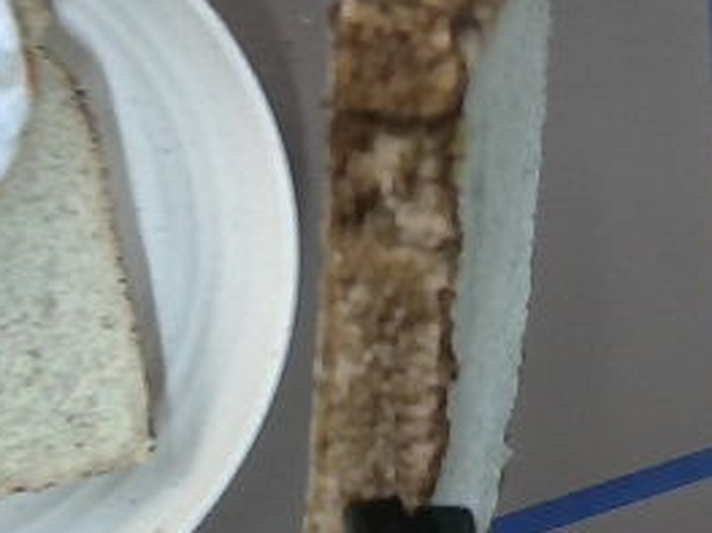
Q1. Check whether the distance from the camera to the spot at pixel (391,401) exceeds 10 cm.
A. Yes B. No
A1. A. Yes

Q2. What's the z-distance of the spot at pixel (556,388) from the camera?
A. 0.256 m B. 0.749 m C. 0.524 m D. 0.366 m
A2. D. 0.366 m

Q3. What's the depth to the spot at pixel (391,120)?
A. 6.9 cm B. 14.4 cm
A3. B. 14.4 cm

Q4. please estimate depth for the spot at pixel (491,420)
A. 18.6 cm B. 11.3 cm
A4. A. 18.6 cm

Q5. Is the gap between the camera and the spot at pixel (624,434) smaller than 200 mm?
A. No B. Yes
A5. A. No

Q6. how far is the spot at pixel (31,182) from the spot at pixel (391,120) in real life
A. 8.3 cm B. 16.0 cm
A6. B. 16.0 cm

